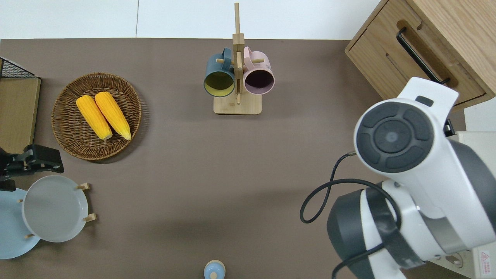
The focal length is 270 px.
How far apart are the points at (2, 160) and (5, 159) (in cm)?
0.6
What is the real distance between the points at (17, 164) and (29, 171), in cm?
2.8
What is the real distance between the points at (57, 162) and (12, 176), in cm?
6.3
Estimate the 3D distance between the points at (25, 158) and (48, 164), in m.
0.048
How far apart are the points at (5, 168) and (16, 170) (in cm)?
3.4
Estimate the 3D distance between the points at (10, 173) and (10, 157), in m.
0.032
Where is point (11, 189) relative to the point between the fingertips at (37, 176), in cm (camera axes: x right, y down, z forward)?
-3.6, 2.1, -1.5
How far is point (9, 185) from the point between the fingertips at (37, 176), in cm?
4.5
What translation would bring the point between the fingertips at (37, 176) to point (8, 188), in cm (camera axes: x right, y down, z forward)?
-3.6, 1.8, -2.2
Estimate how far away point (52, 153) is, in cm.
47.2
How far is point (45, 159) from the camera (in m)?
0.446
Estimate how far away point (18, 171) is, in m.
0.439
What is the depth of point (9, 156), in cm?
41.5
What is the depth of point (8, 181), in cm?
50.2
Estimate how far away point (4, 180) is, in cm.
49.5
